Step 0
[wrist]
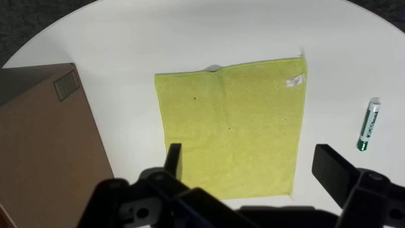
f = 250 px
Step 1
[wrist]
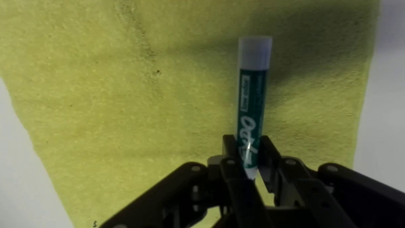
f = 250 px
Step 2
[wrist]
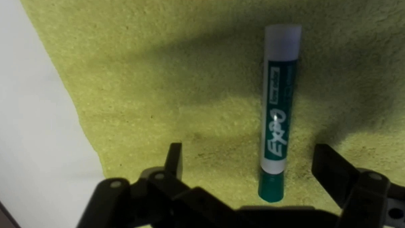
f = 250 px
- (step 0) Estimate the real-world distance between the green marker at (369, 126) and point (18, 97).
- 66.0 cm
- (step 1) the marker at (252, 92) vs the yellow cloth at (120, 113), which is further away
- the yellow cloth
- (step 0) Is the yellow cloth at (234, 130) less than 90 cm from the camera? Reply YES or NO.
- YES
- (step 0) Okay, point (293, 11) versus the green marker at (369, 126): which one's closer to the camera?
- point (293, 11)
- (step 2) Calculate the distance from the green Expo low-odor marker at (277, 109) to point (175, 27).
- 8.0 cm
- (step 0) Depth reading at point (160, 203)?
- 10.6 cm
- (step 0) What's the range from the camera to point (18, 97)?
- 35.6 cm
